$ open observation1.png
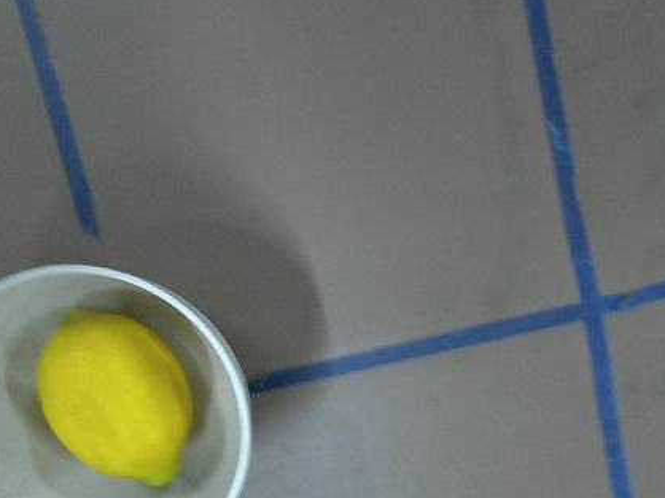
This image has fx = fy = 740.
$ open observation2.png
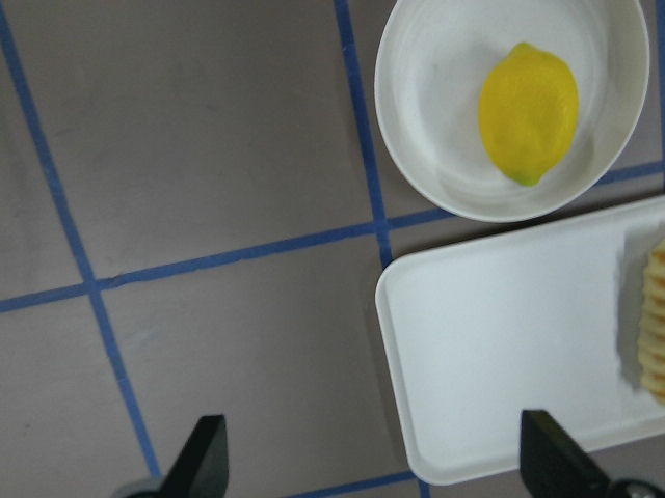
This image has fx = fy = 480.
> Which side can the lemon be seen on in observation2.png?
right
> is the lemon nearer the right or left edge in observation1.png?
left
